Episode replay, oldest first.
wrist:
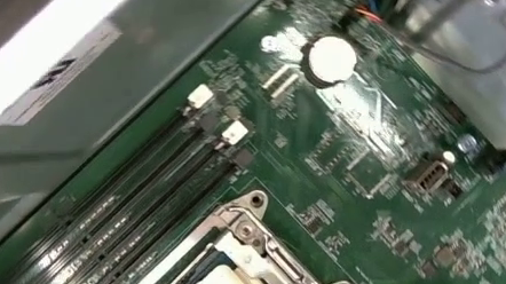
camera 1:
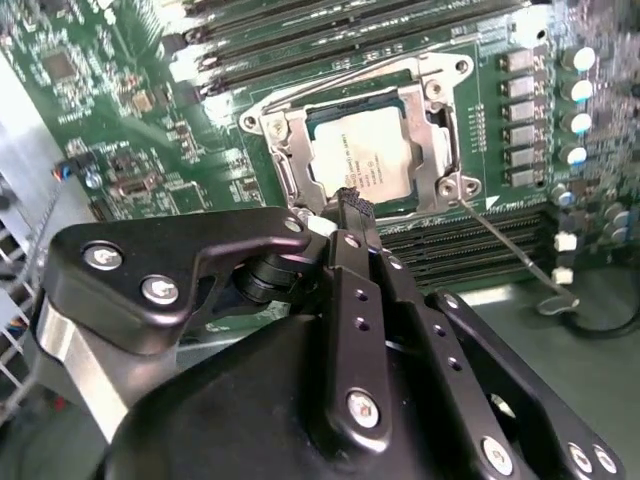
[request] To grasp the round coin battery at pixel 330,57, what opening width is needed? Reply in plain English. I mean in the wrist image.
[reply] From the image, the width of the round coin battery at pixel 330,57 is estimated at 0.025m.
